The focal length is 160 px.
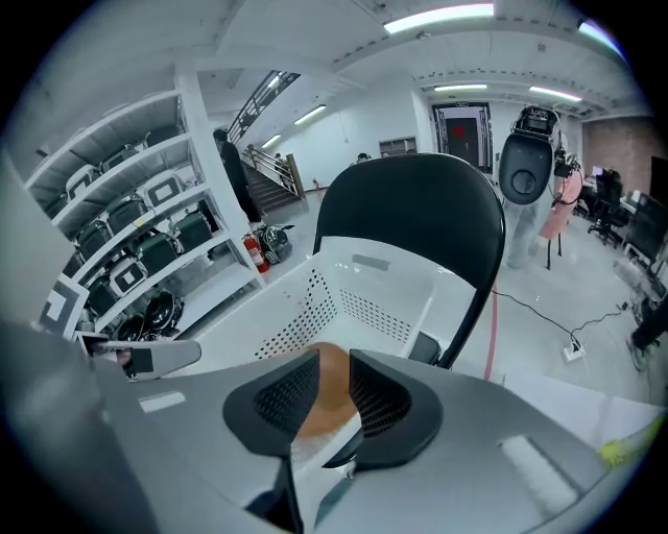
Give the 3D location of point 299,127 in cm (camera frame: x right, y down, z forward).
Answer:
(-112.9, -462.2, 392.0)

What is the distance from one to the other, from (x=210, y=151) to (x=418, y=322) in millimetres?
1962

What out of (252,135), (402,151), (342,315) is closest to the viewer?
(342,315)

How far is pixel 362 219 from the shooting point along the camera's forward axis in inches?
13.92

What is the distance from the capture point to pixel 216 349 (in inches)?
9.01

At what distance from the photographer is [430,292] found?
208mm

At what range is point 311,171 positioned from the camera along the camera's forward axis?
15.389 feet

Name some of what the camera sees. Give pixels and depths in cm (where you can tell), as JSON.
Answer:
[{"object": "bowl", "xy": [332, 408]}, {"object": "basket", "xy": [355, 292], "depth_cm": 35.2}]

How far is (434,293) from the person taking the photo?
0.608 ft

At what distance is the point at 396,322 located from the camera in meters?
0.305

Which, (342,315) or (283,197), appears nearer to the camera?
(342,315)

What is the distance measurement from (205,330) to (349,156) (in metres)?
4.699

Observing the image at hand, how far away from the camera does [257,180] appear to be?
4.115m

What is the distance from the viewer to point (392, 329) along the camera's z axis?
0.324 metres

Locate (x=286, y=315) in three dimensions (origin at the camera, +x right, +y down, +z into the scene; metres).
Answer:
(-0.103, 0.092, 0.327)

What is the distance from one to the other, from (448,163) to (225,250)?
212.0 centimetres

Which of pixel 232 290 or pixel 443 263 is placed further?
pixel 232 290

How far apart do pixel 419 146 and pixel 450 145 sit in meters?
2.935
